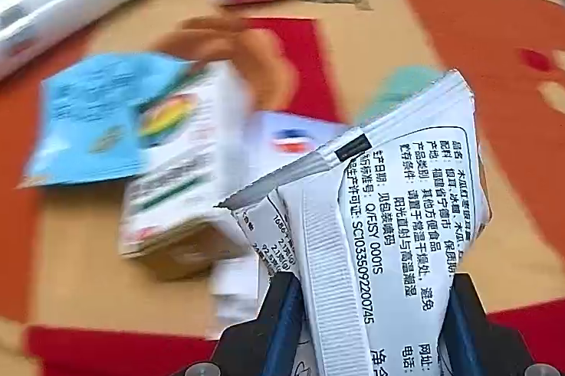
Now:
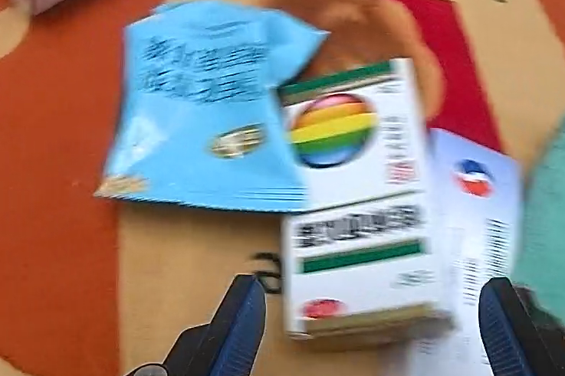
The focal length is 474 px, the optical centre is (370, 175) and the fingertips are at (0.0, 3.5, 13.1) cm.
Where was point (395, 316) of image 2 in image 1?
[185, 227]
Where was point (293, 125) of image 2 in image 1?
[147, 123]
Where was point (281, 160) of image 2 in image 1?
[132, 144]
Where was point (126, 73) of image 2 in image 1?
[44, 111]
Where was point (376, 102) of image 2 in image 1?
[198, 94]
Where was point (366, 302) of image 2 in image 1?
[170, 222]
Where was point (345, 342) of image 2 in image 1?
[175, 262]
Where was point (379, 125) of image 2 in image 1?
[196, 109]
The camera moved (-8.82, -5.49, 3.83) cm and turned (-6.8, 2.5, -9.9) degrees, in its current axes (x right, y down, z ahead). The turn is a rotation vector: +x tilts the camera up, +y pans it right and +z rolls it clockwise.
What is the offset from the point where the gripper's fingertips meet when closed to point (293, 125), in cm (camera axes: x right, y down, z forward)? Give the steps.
Match in image 1: (147, 123)
Lens distortion: too large to triangulate
Depth: about 17.9 cm
Right of the camera = (x - centre x) * depth / focal length = (293 - 370) * 17.9 / 474 = -2.9 cm
Down from the camera = (y - centre y) * depth / focal length = (125 - 175) * 17.9 / 474 = -1.9 cm
From the fingertips = (right, down, depth) - fingertips = (-2.9, -1.9, 17.9) - (0.0, 3.5, 13.1) = (-2.9, -5.4, 4.8) cm
Between the fingers? no
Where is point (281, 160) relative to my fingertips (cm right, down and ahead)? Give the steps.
Match in image 1: (132, 144)
Lens distortion: too large to triangulate
Depth: about 16.3 cm
Right of the camera = (x - centre x) * depth / focal length = (281 - 370) * 16.3 / 474 = -3.1 cm
Down from the camera = (y - centre y) * depth / focal length = (160 - 175) * 16.3 / 474 = -0.5 cm
From the fingertips = (right, down, depth) - fingertips = (-3.1, -0.5, 16.3) - (0.0, 3.5, 13.1) = (-3.1, -4.0, 3.2) cm
Between the fingers? no
